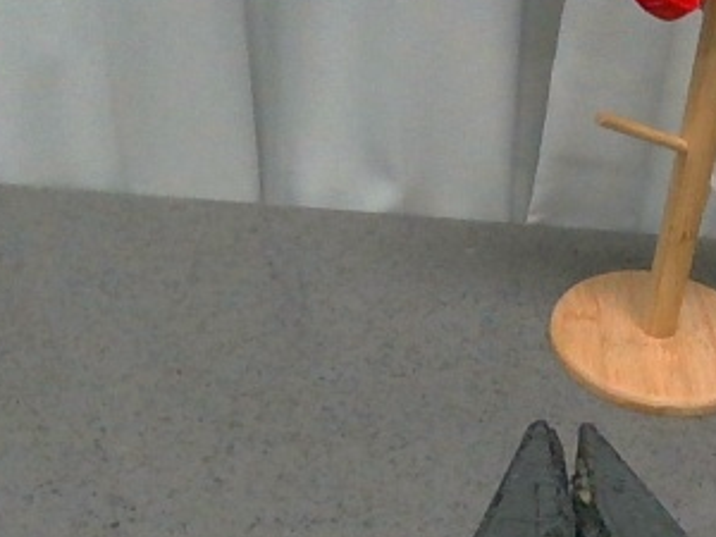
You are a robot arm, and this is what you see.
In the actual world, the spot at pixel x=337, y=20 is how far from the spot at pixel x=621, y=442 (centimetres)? 33.5 cm
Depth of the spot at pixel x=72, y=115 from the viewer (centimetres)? 71.1 cm
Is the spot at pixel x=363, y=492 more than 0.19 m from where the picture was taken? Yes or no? yes
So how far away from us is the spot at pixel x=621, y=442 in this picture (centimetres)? 50.4 cm
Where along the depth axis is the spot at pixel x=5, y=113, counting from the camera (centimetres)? 71.9 cm
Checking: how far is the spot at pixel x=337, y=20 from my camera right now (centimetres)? 64.6 cm
